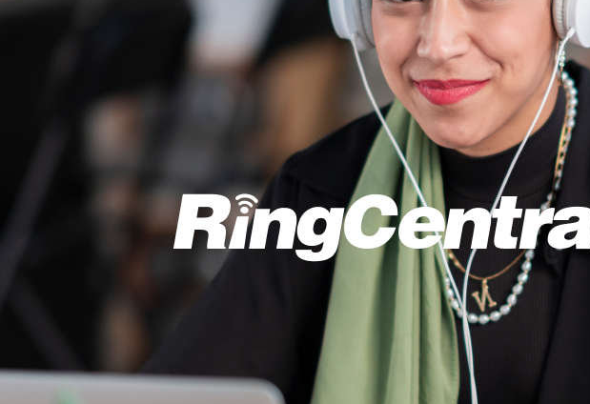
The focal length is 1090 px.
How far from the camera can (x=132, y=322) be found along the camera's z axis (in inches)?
132

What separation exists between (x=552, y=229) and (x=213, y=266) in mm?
2382

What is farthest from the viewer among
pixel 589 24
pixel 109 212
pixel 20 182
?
pixel 109 212

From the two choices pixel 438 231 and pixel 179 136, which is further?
pixel 179 136

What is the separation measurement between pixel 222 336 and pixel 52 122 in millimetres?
1354

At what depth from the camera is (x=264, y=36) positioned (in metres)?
2.98

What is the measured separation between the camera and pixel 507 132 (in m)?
1.01

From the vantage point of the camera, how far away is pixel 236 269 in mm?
1067

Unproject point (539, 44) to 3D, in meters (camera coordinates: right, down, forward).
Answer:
(0.22, -0.14, 0.95)

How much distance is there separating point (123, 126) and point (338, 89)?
3.40ft

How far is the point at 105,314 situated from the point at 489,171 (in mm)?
2228

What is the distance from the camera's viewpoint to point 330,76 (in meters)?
3.68

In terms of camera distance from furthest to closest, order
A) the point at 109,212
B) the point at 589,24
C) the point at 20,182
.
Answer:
the point at 109,212 → the point at 20,182 → the point at 589,24

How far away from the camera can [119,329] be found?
346cm

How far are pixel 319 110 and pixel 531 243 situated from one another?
2.67m

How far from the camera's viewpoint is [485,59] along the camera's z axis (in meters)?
0.94

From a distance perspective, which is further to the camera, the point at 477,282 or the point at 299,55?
the point at 299,55

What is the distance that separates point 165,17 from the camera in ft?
7.78

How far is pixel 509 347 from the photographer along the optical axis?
102 cm

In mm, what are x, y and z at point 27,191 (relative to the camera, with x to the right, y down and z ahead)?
(-607, -25, 2546)

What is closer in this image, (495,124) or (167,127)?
(495,124)

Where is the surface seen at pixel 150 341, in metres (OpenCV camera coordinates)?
(-0.41, 0.40, 3.15)

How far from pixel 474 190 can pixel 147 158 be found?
6.09 feet
